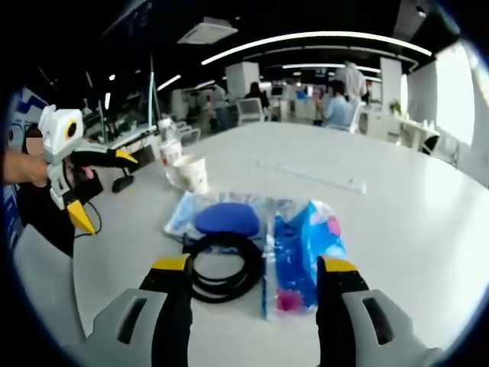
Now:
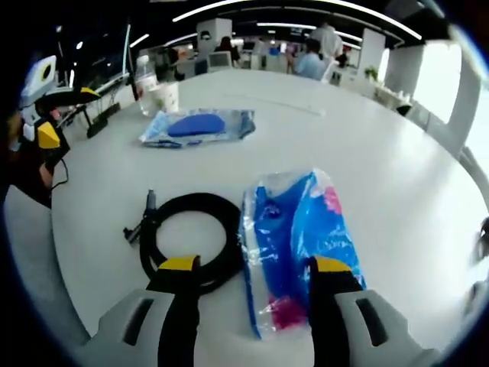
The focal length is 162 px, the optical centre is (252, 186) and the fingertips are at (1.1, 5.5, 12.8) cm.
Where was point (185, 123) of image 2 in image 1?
[214, 215]
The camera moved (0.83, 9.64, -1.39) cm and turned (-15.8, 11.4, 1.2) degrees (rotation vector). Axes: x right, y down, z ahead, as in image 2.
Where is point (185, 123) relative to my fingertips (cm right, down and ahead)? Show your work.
Match in image 1: (214, 215)
Lens distortion: too large to triangulate
Estimated depth ≈ 27.1 cm
Right of the camera ≈ -12.6 cm
Down from the camera ≈ -11.8 cm
Offset = (right, down, depth) − fingertips = (-12.6, -11.8, 27.1) − (1.1, 5.5, 12.8) = (-13.7, -17.3, 14.3) cm
If I closed now, would that point be between the fingertips? no
